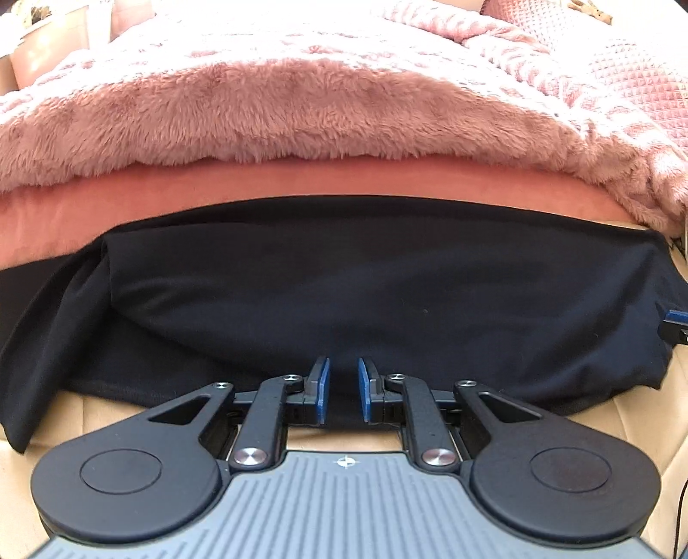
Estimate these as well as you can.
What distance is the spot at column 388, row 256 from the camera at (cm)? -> 25.6 centimetres
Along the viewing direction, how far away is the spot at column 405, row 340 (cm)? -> 21.3 centimetres
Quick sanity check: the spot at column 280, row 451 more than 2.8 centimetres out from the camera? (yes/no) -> yes
